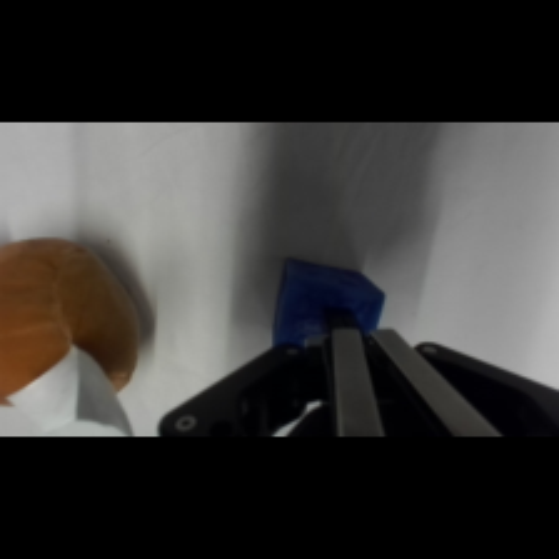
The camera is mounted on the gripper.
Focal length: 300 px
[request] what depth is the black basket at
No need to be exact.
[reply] no black basket visible
[request] Where in the image do you see a cube, and how far from the camera (in centimetres)?
[reply] (323, 298), 16cm
